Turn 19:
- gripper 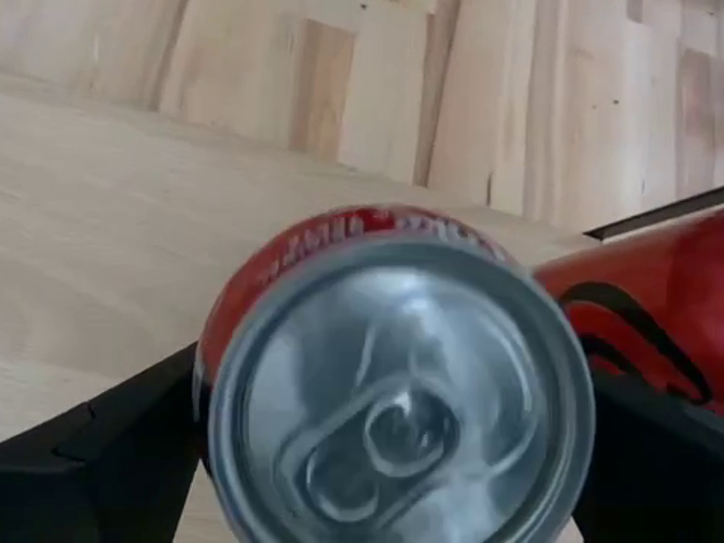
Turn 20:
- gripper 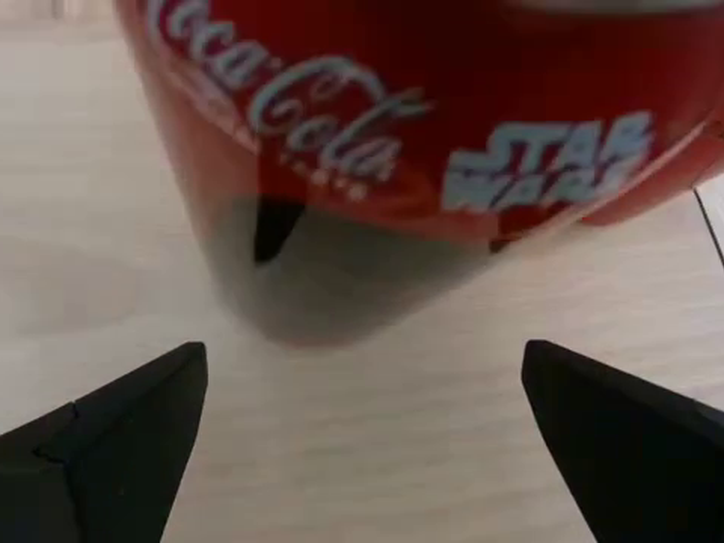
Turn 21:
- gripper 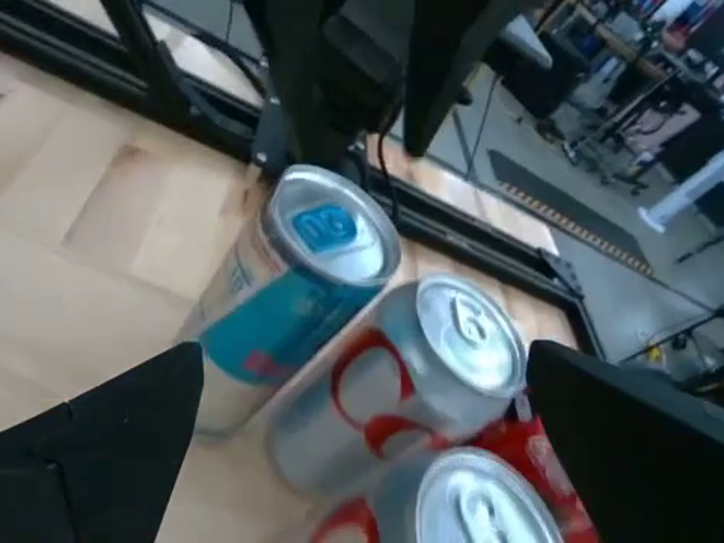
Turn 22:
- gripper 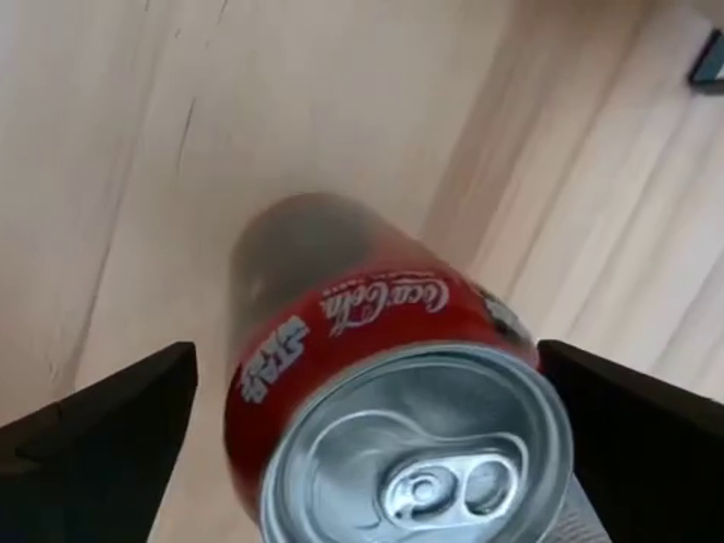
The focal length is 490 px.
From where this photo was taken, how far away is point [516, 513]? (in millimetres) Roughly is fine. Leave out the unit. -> 95
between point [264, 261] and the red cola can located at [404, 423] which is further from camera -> point [264, 261]
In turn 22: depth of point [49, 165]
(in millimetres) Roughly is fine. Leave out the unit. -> 160
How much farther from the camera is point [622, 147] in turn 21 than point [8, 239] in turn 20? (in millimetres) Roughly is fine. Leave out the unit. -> 3914
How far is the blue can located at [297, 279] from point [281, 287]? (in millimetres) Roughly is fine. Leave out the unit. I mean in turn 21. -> 7
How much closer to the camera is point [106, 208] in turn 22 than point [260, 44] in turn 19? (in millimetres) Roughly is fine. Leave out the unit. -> 89
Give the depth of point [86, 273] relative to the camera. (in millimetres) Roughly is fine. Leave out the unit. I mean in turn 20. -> 142
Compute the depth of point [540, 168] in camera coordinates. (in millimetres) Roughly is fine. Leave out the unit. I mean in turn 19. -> 300
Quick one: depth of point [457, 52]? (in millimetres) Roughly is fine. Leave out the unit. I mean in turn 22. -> 185
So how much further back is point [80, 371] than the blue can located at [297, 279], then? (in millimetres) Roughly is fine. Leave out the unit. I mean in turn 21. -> 71
